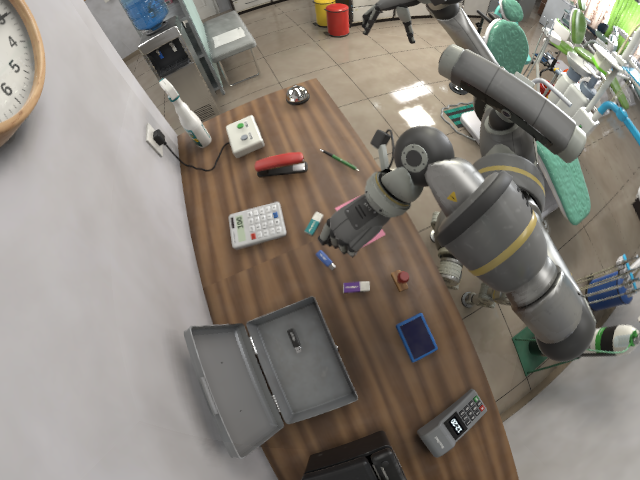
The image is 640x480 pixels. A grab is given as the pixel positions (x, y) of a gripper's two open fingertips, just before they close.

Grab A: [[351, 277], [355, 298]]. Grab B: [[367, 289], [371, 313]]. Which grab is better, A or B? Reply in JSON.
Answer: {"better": "A", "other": "finger_hits_object"}

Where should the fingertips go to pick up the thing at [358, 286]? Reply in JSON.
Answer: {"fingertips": [[355, 277], [357, 297]]}

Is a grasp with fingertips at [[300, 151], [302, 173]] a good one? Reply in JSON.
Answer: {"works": false, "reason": "off_balance"}

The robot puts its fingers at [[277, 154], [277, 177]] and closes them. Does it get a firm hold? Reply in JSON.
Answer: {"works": true}

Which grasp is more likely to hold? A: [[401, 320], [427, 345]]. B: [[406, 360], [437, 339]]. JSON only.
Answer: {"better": "B", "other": "finger_hits_object"}

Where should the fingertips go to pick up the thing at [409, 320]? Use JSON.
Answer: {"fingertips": [[399, 344], [429, 321]]}

